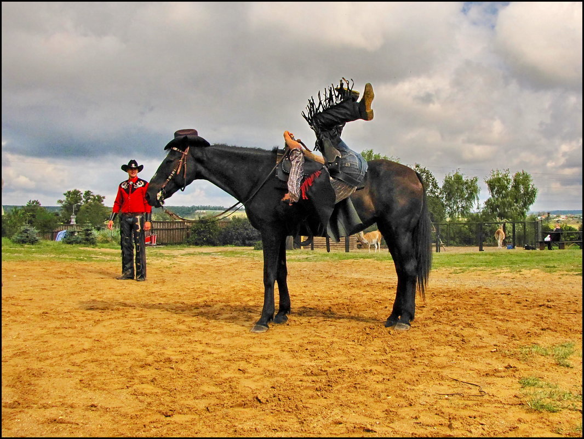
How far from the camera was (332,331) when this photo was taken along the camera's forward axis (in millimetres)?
5668

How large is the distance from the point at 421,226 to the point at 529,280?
17.8 ft

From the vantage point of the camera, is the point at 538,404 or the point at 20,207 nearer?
the point at 538,404

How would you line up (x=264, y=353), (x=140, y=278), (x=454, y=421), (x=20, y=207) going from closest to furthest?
1. (x=454, y=421)
2. (x=264, y=353)
3. (x=140, y=278)
4. (x=20, y=207)

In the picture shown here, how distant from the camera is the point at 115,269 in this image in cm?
1184

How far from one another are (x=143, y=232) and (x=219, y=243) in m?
20.0

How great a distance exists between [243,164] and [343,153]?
1.38 meters

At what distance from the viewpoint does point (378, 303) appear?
7.66 meters

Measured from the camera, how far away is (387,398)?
3520 millimetres

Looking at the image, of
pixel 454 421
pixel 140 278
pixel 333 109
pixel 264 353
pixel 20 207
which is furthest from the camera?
pixel 20 207

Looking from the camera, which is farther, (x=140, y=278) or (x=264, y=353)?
(x=140, y=278)

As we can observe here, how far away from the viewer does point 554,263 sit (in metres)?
12.9

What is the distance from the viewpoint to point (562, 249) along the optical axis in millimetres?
21797

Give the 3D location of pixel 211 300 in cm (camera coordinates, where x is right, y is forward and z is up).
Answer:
(-144, 799, -145)

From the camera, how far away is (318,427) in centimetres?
305

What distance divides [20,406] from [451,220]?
38.4 metres

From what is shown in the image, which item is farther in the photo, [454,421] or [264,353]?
[264,353]

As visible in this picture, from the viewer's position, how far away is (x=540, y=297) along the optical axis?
793 centimetres

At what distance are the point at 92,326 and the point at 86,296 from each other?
7.51 feet

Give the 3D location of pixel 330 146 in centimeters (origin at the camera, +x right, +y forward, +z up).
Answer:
(52, 596, 98)

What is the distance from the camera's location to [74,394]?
3598 mm

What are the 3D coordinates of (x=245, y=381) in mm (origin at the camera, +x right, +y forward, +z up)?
(-415, 3936, -1432)

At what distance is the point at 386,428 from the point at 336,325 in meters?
3.02
